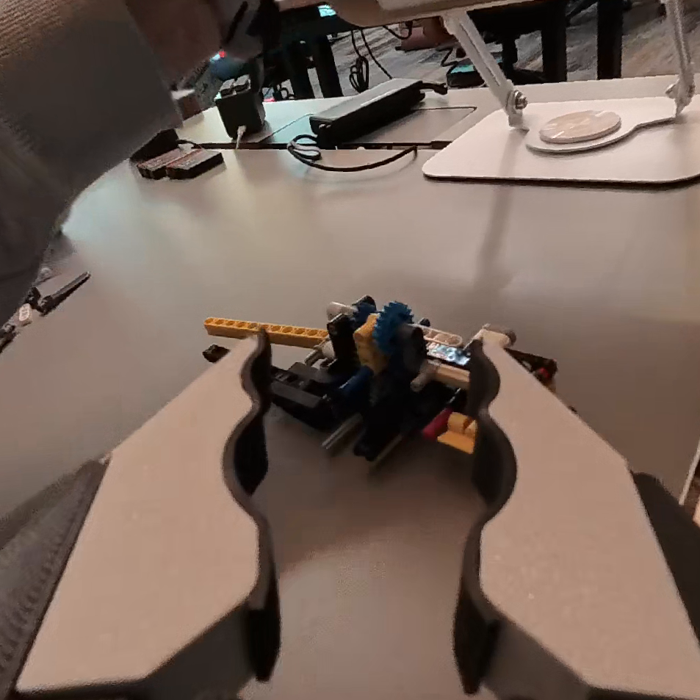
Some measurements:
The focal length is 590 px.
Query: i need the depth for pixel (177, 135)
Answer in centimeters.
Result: I'd say 89.9 centimeters.
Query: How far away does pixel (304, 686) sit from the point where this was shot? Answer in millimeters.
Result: 181 millimeters.
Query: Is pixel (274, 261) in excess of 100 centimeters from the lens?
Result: no
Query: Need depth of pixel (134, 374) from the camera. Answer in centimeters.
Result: Looks like 36.9 centimeters.
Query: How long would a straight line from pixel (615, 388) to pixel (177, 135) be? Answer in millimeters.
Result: About 810 millimeters apart.
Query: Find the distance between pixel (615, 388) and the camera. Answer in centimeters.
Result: About 25.2 centimeters from the camera.
